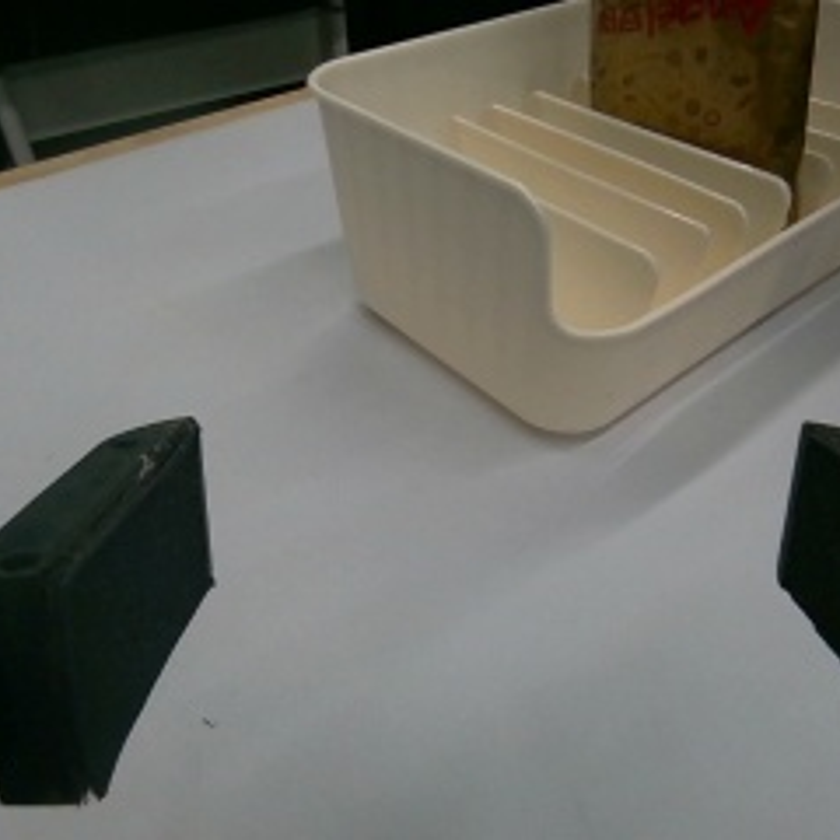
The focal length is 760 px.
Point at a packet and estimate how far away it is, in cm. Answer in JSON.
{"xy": [705, 68], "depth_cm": 30.6}
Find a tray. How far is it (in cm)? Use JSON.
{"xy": [470, 264], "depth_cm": 23.8}
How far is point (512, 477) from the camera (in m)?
0.250
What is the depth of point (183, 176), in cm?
42.5
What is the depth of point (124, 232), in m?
0.378
